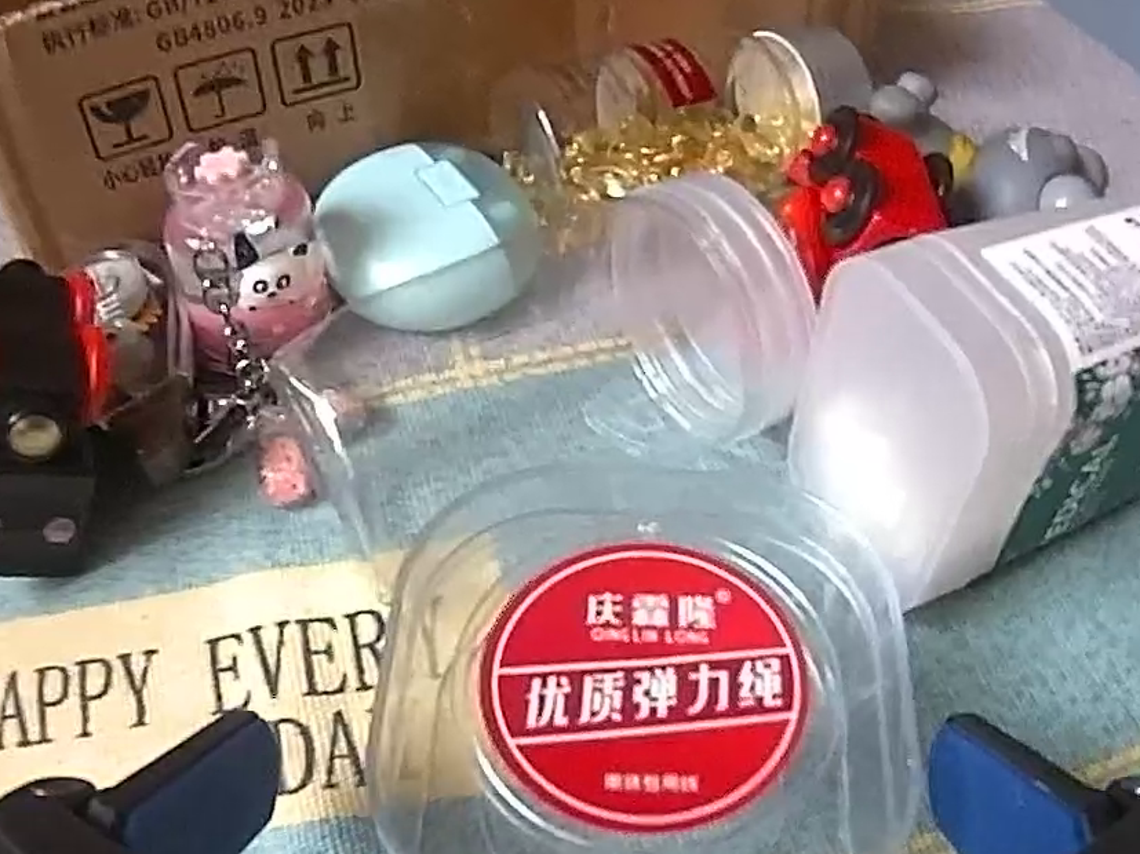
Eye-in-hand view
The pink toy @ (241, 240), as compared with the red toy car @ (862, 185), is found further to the left in the image.
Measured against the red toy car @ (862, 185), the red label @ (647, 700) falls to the left in the image.
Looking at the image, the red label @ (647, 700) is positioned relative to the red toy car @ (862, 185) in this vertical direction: down.
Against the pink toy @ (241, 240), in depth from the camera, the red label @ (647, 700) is closer.
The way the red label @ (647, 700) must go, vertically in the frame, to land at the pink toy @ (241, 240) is up.
